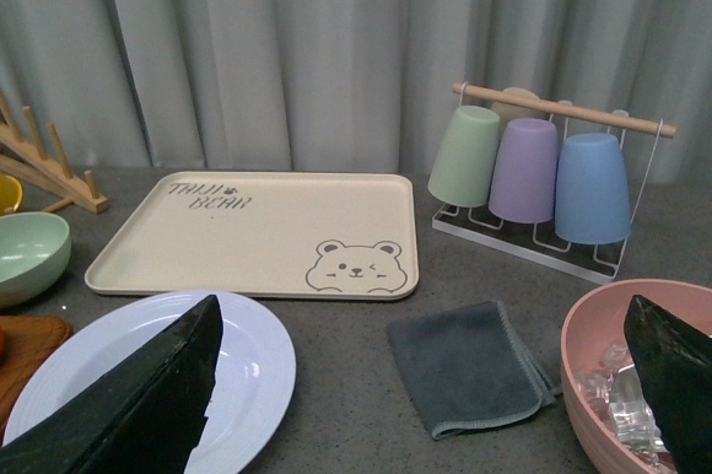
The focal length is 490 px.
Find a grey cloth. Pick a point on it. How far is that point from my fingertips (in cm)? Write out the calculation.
Where the fingertips would meet: at (412, 307), depth ≈ 10.0 cm
Grey cloth: at (465, 362), depth ≈ 45.4 cm
Forward = object depth - fingertip depth = 45.4 - 10.0 = 35.4 cm
Right of the fingertips ≈ 7.8 cm
Down from the fingertips ≈ 13.1 cm
Straight-line distance = sqrt(forward^2 + right^2 + down^2) = sqrt(35.4^2 + 7.8^2 + 13.1^2) = 38.5 cm
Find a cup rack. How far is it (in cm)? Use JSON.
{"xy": [565, 111], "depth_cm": 56.1}
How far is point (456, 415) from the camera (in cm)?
40.6
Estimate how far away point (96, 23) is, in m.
0.699
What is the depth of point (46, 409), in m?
0.382
